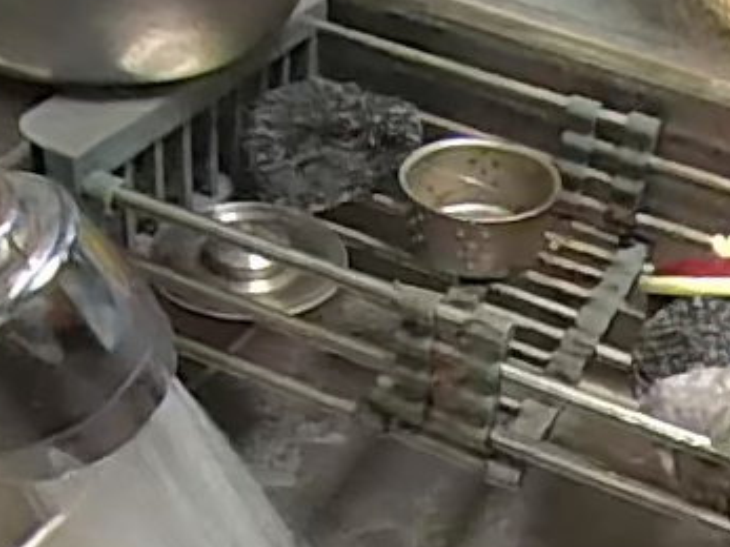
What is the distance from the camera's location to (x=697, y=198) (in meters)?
0.565

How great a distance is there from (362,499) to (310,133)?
0.180 metres

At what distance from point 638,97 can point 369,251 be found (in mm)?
150

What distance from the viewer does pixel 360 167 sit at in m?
0.580

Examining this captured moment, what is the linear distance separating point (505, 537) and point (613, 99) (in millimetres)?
218

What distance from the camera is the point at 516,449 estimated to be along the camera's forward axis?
44.5cm

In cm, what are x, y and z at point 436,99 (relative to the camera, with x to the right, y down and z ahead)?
(3.8, -9.2, 62.4)

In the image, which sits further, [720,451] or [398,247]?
[398,247]

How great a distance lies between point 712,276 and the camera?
0.480 meters

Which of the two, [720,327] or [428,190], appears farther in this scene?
[428,190]

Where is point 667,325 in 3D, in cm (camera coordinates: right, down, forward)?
(12.1, 2.1, 46.6)

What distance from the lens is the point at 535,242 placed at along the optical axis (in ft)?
1.887

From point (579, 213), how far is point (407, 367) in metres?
0.183

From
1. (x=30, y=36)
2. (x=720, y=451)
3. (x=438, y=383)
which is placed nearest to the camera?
(x=720, y=451)

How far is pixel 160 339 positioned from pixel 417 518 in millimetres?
349

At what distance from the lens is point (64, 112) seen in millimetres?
484

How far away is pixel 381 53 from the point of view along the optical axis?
60.3 centimetres

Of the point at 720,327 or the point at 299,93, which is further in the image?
the point at 299,93

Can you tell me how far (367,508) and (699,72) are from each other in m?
0.267

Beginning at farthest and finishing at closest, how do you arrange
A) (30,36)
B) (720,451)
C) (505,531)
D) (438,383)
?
(505,531) → (30,36) → (438,383) → (720,451)

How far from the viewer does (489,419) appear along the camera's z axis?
43.9 centimetres

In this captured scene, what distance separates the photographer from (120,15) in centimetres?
48.3

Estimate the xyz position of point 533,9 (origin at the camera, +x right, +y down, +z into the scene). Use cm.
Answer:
(8.6, -13.6, 60.3)
